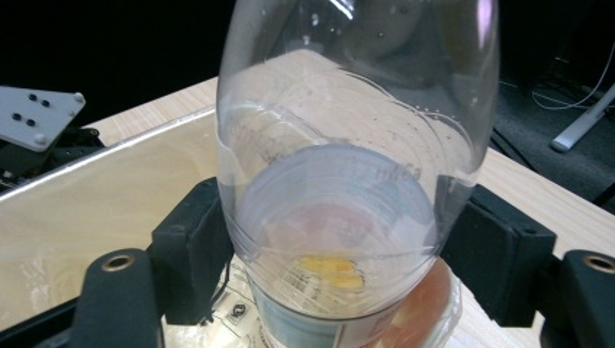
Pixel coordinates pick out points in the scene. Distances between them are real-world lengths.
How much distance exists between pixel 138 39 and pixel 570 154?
5.301 ft

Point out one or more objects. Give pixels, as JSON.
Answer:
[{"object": "clear plastic bottle", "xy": [348, 158]}]

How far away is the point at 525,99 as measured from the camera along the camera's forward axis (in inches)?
62.12

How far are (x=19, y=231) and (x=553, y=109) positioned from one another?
6.433ft

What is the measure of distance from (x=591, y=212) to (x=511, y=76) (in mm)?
1585

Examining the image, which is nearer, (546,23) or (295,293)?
(295,293)

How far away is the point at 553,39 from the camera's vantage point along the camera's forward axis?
1354mm

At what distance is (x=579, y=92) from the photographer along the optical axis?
1601 millimetres

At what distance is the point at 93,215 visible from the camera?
166 millimetres

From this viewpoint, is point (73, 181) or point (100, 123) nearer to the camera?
point (73, 181)

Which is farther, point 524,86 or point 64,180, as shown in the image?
point 524,86

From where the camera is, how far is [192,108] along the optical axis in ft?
1.365

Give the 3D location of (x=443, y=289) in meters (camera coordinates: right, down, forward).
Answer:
(0.049, 0.042, 0.113)

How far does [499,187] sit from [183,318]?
0.369 m

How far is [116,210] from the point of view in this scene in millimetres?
175

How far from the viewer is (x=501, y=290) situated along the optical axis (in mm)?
73

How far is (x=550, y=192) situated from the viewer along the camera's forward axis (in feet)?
1.146

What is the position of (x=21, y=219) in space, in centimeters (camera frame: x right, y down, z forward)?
(-12.8, 2.1, 14.0)
